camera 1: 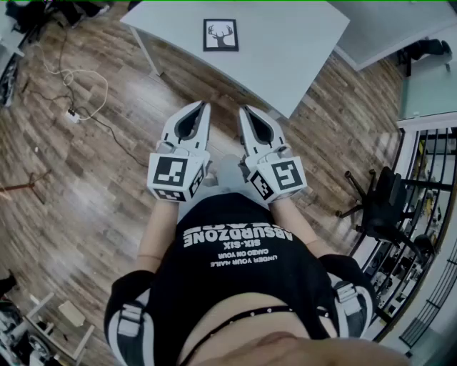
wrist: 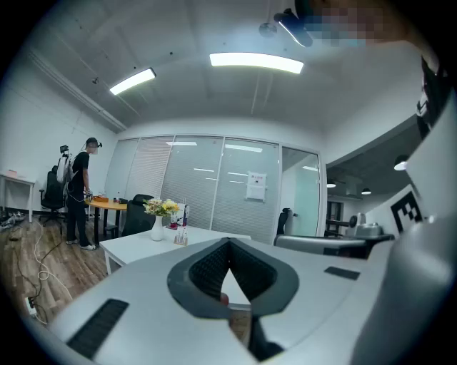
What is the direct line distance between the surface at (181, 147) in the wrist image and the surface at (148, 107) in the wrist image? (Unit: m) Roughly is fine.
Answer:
Approximately 2.2 m.
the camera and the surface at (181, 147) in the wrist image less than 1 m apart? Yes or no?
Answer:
No.
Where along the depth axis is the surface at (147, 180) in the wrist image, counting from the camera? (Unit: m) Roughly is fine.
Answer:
Approximately 2.0 m.
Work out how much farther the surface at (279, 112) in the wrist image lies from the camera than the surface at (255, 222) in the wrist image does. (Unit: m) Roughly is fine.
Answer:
Approximately 0.4 m.
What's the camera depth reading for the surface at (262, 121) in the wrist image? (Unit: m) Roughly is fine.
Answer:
Approximately 2.0 m.
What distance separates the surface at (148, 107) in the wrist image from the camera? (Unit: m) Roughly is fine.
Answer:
Approximately 2.5 m.
